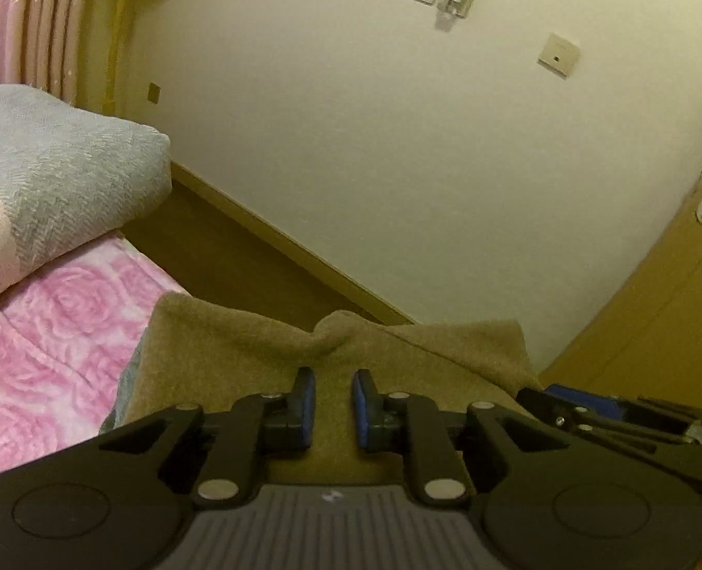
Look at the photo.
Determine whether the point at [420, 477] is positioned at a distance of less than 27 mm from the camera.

no

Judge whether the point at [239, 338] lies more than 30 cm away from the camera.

no

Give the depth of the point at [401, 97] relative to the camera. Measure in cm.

106.2 cm

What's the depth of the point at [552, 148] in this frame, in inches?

36.5 in

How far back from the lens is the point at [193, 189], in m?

1.570 m

